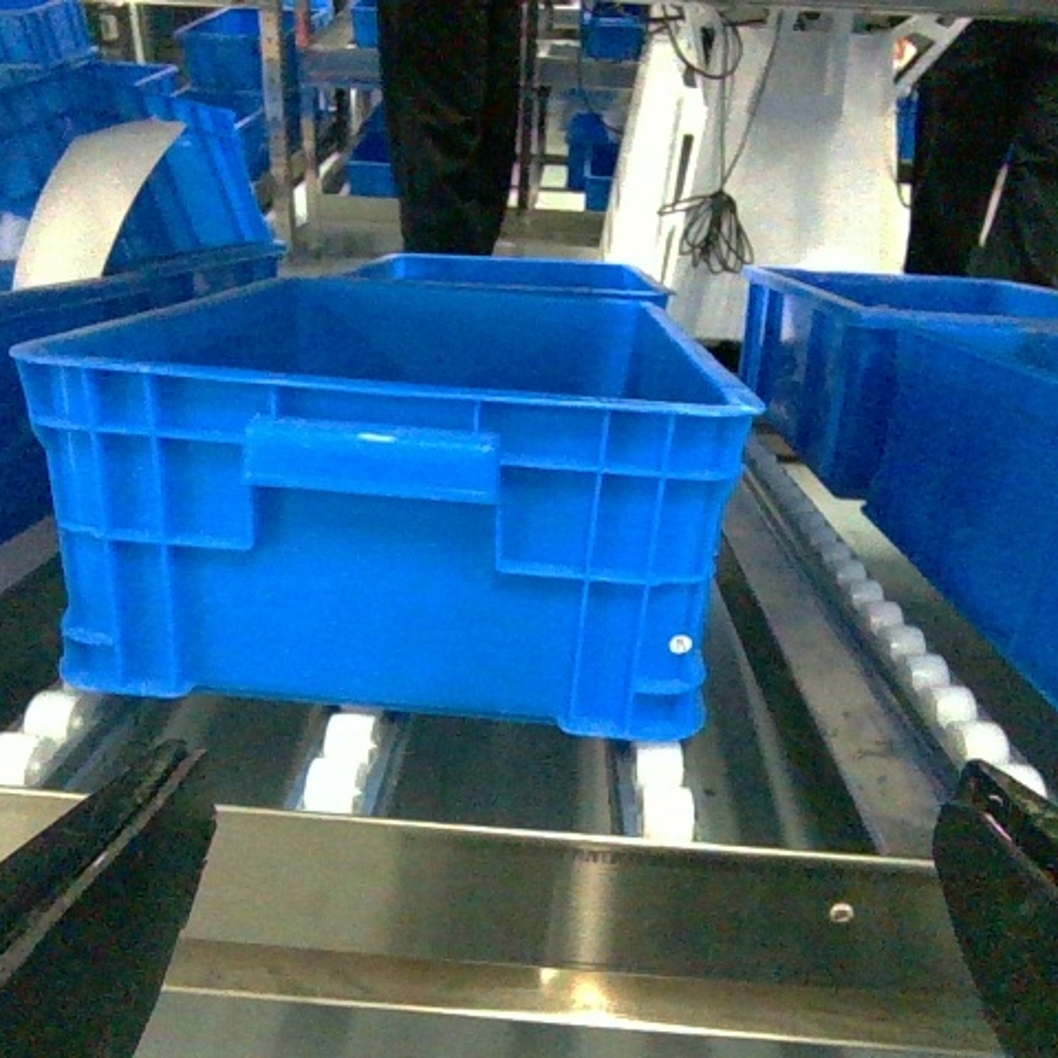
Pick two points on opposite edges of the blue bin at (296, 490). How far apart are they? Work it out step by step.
Real size ≈ 29.6 cm
Edge pixels: (52, 469), (719, 528)
Size in the image = √((719 − 52)² + (528 − 469)²) = 670 px
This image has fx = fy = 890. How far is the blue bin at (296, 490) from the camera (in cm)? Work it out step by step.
Depth = focal length × real size / size in the image = 890 × 29.6 / 670 = 39.3 cm
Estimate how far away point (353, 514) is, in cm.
38.4
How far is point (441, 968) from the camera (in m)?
0.367
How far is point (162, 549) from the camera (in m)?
0.395
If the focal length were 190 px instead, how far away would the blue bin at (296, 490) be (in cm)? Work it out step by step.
Depth = focal length × real size / size in the image = 190 × 29.6 / 670 = 8.4 cm
